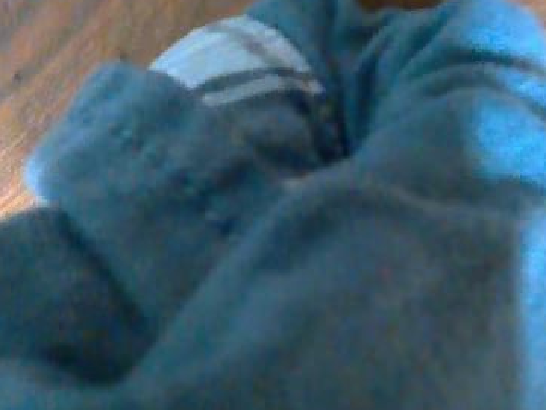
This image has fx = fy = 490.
the spot at pixel (8, 94) depth (from camera) - 13.6 cm.
the spot at pixel (285, 76) or the spot at pixel (360, 345) farther away - The spot at pixel (285, 76).
point-to-point distance the spot at pixel (499, 67)–the spot at pixel (340, 2) - 2.6 cm.
the spot at pixel (340, 2) z distance from camera - 7.4 cm.
the spot at pixel (273, 137) z distance from camera - 6.5 cm.
depth at the spot at pixel (499, 67) - 6.0 cm.
